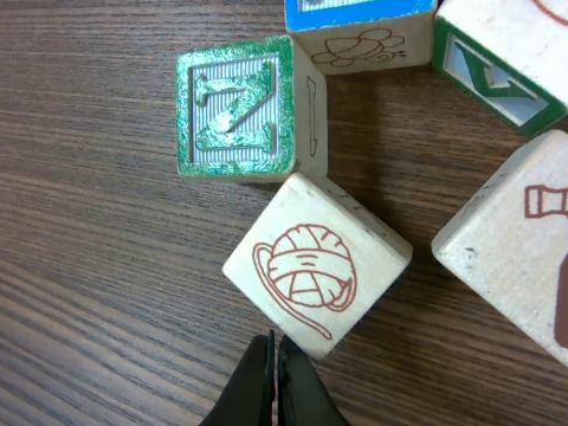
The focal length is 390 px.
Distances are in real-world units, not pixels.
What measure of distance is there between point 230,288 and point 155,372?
0.143 ft

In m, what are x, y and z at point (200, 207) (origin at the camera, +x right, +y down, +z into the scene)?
(-0.027, -0.002, 0.124)

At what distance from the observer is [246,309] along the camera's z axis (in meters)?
0.12

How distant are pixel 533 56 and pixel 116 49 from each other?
12.7 centimetres

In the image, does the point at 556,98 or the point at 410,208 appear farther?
the point at 410,208

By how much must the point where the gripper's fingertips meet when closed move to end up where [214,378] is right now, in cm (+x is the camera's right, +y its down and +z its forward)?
(-2.0, 1.9, 3.0)

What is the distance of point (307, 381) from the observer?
0.224ft

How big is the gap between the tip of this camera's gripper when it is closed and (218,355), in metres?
0.04

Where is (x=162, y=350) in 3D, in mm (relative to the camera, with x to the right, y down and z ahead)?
(-42, 48, 131)

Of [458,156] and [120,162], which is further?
[120,162]

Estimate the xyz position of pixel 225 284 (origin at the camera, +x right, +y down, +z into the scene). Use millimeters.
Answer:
(-19, 23, 122)

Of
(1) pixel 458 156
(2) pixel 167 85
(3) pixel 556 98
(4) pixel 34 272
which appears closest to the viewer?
(3) pixel 556 98

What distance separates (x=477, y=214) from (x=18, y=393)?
18.8 centimetres

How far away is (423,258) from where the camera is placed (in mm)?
101

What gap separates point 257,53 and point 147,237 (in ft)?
0.25

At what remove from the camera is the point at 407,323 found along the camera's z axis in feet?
0.34

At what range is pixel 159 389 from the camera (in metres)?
0.13

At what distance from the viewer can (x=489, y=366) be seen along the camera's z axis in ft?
0.32

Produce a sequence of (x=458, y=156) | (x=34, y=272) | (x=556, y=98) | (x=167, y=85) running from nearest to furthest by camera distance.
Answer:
(x=556, y=98), (x=458, y=156), (x=167, y=85), (x=34, y=272)

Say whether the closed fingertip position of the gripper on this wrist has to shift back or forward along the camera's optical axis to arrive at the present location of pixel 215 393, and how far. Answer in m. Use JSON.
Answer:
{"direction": "forward", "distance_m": 0.030}

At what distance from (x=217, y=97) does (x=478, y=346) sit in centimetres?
8.9

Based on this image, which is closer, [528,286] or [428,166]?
[528,286]

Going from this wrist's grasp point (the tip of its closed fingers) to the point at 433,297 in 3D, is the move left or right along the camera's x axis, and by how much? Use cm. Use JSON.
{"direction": "right", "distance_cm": 4.1}

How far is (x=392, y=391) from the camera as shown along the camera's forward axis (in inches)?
4.14

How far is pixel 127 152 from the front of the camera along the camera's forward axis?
0.13 meters

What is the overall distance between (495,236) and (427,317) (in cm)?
4.0

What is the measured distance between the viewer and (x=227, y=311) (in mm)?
122
